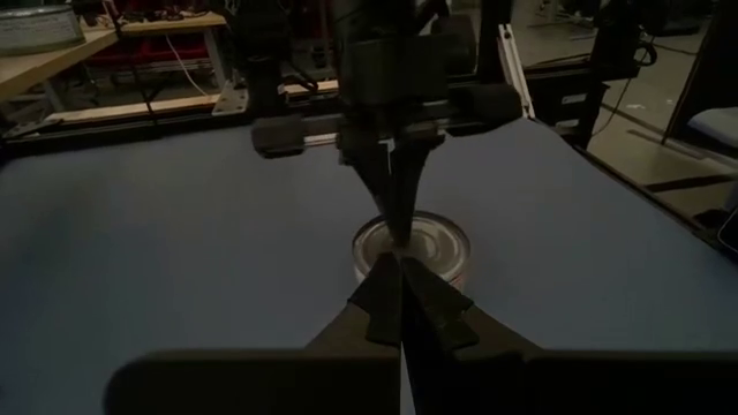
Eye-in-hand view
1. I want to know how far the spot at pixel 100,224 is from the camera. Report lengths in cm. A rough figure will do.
38 centimetres.
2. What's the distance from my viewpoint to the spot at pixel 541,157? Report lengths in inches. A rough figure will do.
17 inches.
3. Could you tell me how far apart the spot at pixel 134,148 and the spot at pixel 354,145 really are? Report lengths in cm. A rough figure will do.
43 centimetres.
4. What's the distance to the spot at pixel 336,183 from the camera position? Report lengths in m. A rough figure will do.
0.41 metres.
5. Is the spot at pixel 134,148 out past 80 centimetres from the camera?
Nope.
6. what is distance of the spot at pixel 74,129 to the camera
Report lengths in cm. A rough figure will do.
56 centimetres.
